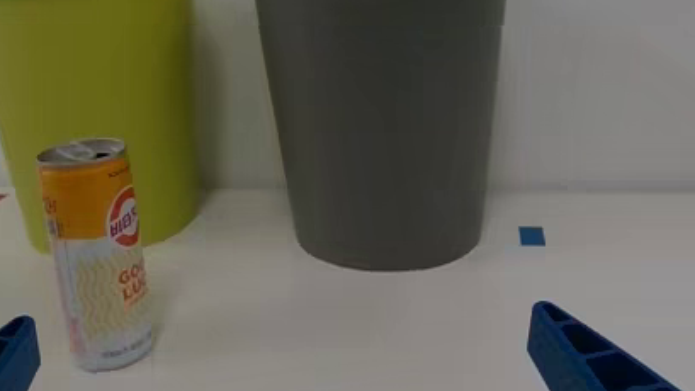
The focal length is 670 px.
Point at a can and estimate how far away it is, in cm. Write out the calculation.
Position in the image: (90, 208)
Endpoints: (79, 142), (117, 367)
Apparent span = √((117 − 79)² + (367 − 142)²) = 228 px
Physical span ≈ 13.7 cm
Depth = focal length × physical span ÷ apparent span = 670 × 13.7 ÷ 228 = 40.3 cm
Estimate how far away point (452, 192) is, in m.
0.49
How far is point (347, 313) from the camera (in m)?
0.45
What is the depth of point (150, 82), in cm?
54.2
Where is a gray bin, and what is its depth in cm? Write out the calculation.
Position in the image: (384, 109)
Endpoints: (277, 124), (493, 109)
Apparent span = √((493 − 277)² + (124 − 109)²) = 217 px
Physical span ≈ 16.4 cm
Depth = focal length × physical span ÷ apparent span = 670 × 16.4 ÷ 217 = 50.6 cm
